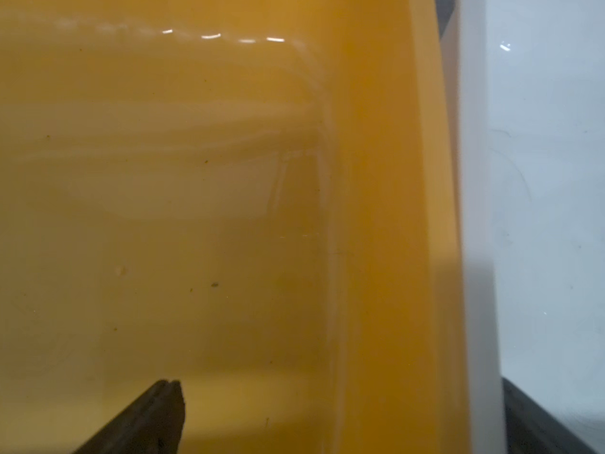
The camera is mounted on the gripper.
What's the distance to the spot at (x=434, y=159) from the camera position?
I'd say 3.1 inches.
Distance of the spot at (x=274, y=88) from the lens?
It's 5.9 inches away.
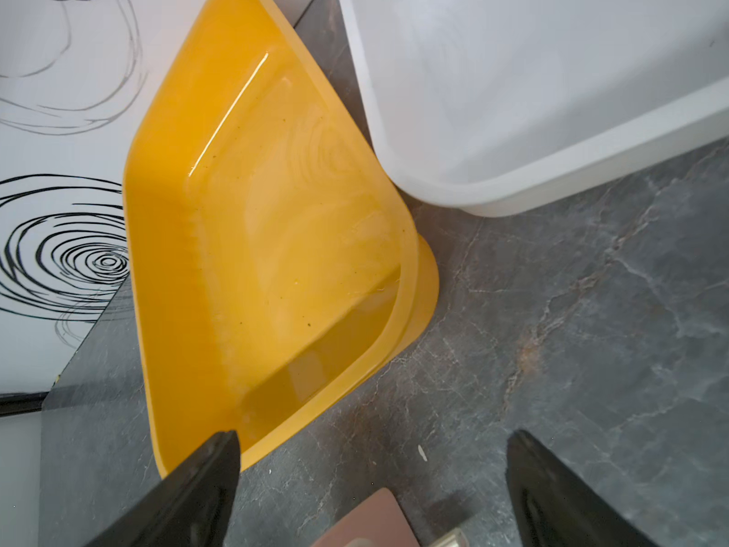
What's the distance to the spot at (x=180, y=422) from the camera position?
I'd say 9.6 inches.
Distance of the spot at (x=460, y=60) from the lens?
It's 8.2 inches away.
